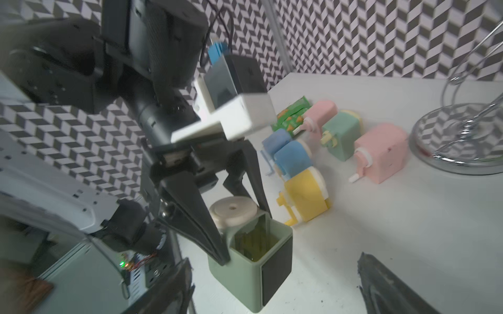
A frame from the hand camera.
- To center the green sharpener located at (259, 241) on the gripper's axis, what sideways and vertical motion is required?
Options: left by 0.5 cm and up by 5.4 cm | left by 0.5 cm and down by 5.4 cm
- left by 0.5 cm and down by 5.4 cm
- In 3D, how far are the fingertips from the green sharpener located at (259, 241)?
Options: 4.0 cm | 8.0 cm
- 8.0 cm
